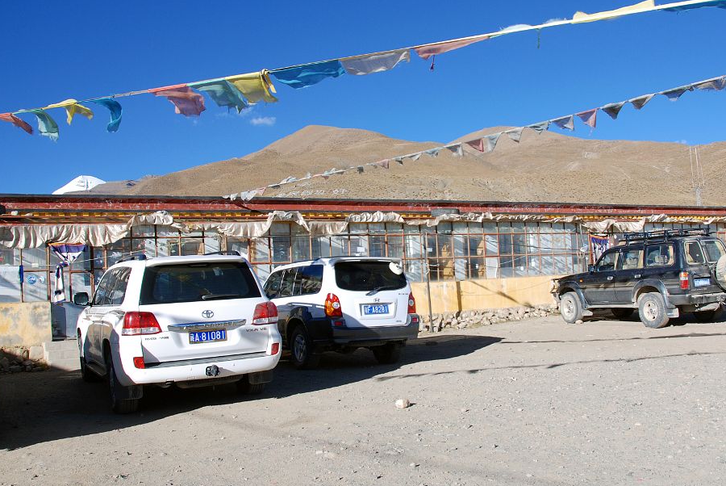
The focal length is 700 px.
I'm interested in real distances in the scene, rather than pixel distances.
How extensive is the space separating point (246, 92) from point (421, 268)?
39.6 ft

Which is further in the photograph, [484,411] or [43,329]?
[43,329]

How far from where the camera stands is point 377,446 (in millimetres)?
5972

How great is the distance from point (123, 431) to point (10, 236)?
392 inches

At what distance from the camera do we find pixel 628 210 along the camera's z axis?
1014 inches

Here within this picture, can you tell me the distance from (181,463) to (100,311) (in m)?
3.92

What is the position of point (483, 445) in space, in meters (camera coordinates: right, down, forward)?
(1.00, 1.67, 5.76)

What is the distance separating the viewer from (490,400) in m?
7.58

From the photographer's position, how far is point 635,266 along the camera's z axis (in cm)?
1469

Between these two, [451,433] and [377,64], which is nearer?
[451,433]

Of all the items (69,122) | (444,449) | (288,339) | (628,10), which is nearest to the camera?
(444,449)

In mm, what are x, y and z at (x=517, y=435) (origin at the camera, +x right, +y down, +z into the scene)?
(1339, 1665, 6005)

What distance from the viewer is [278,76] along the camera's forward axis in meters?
8.66

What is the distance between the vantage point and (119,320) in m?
7.90

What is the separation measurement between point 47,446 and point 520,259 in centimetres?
1739

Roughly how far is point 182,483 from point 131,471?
67cm

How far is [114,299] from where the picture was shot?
8.81m

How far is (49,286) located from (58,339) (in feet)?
4.89

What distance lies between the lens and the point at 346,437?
6363mm

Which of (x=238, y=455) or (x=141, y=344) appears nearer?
(x=238, y=455)

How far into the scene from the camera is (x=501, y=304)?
19828 mm

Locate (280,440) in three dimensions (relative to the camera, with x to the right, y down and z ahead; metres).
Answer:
(-0.74, 1.78, 6.42)

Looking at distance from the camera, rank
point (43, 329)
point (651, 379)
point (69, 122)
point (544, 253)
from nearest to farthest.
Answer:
point (651, 379) < point (69, 122) < point (43, 329) < point (544, 253)
